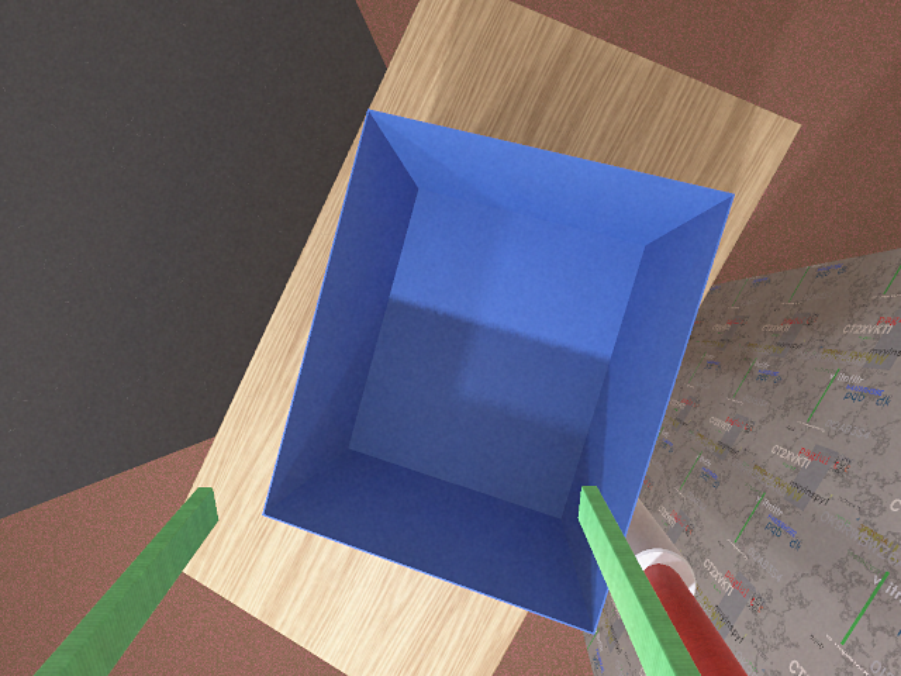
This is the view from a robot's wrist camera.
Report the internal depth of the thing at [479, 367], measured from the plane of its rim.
approximately 0.219 m
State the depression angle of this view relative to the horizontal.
approximately 82 deg
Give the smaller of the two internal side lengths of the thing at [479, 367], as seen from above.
approximately 0.314 m
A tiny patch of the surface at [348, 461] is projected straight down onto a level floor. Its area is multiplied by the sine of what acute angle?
approximately 0 deg
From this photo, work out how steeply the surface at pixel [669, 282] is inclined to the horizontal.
approximately 90 deg
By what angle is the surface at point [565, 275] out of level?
approximately 0 deg
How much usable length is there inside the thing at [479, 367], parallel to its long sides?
approximately 0.383 m
